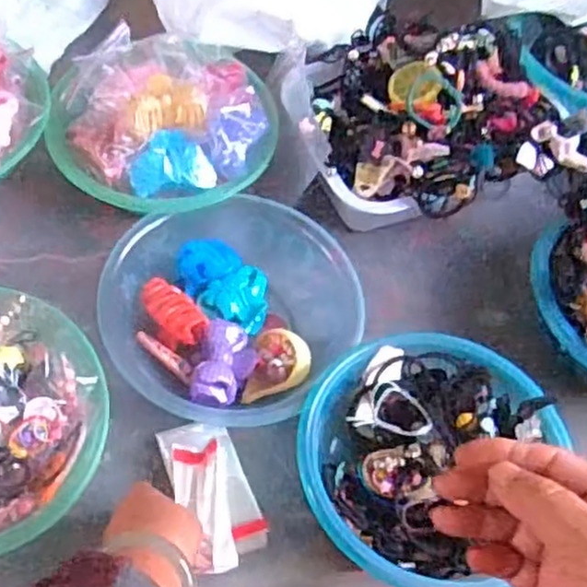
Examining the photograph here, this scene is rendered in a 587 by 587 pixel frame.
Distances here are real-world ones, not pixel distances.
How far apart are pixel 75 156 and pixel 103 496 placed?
344mm

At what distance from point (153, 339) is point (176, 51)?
0.328 metres

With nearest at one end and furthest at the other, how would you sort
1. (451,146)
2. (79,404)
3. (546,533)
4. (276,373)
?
(546,533) < (79,404) < (276,373) < (451,146)

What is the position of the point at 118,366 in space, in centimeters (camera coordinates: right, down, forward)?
(-15.8, 6.5, 62.8)

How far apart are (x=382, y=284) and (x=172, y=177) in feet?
0.849

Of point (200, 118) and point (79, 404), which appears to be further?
point (200, 118)

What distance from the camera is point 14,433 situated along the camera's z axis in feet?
1.801

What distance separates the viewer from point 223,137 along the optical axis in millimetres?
722

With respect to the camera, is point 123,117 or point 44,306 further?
point 123,117

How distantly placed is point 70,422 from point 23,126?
328mm

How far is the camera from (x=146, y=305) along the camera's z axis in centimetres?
68.3

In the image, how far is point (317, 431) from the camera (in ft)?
1.981

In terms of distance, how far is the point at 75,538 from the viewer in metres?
0.596

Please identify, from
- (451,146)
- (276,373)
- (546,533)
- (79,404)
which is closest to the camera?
(546,533)

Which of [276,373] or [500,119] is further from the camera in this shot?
[500,119]

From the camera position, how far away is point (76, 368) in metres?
0.593

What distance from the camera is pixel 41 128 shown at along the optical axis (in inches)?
28.85

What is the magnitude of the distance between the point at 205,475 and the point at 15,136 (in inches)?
15.39

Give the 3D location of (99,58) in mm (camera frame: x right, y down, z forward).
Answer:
(-212, -255, 787)

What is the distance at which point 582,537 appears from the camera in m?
0.282

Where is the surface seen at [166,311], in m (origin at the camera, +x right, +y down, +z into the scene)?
(-0.123, 0.017, 0.679)

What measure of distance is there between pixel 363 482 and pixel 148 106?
41.3cm

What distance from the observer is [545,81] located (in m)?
0.863
